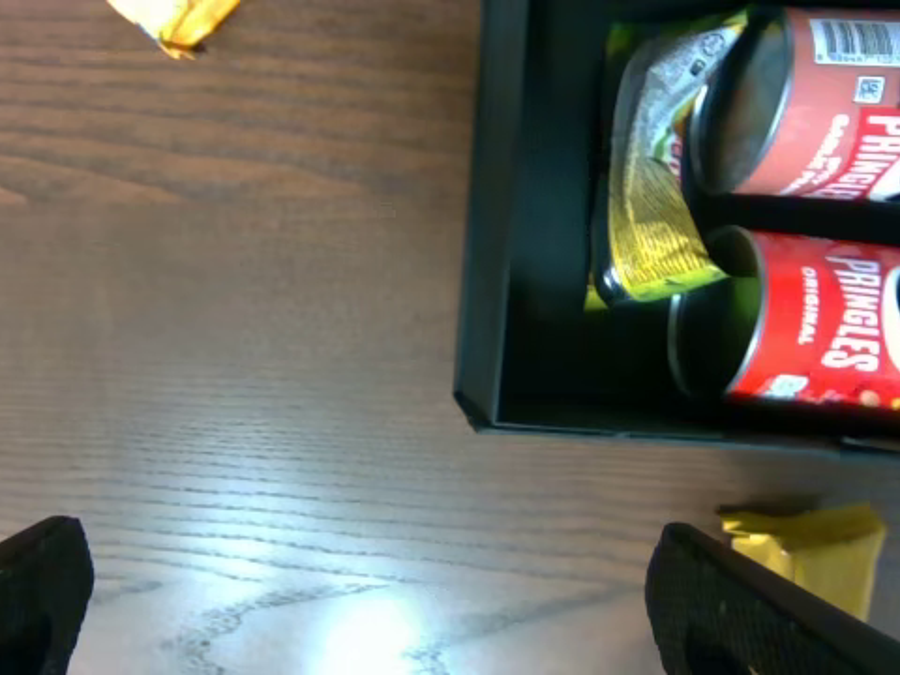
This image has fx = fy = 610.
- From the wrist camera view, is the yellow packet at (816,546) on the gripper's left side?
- No.
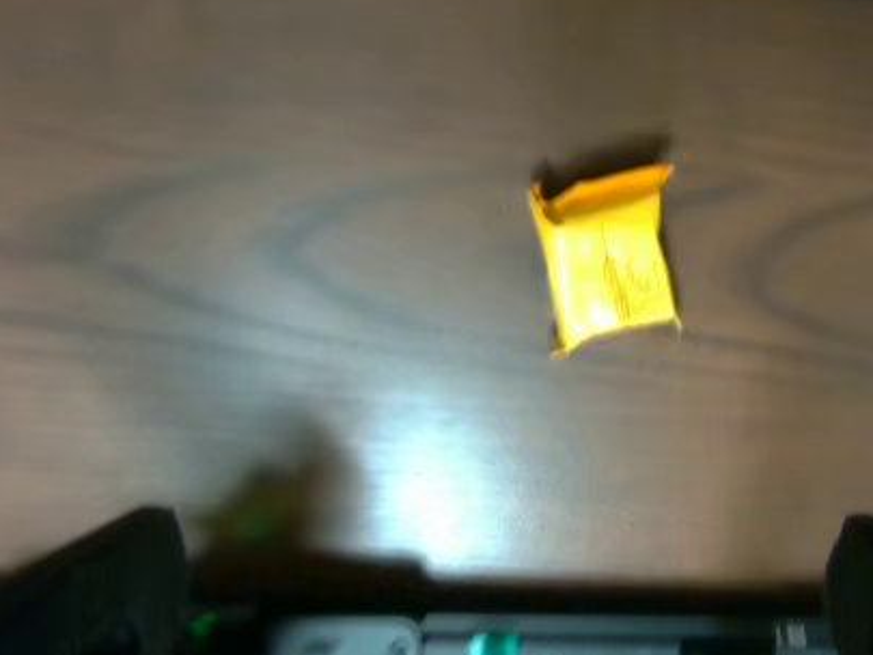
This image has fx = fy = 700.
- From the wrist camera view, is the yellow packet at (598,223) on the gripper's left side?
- No.
